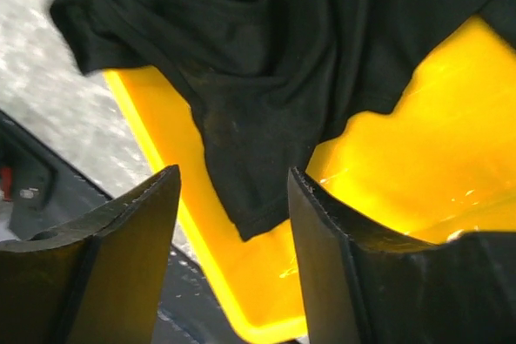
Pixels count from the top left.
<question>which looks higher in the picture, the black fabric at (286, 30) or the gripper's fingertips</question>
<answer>The black fabric at (286, 30).</answer>
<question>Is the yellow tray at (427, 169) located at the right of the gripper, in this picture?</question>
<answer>Yep.</answer>
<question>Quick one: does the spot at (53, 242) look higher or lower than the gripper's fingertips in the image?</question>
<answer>Lower.</answer>
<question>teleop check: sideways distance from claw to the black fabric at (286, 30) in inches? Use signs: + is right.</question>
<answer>+1.3</answer>
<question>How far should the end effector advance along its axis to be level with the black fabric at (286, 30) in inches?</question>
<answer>4.7</answer>
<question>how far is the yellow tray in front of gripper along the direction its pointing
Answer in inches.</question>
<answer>1.7</answer>
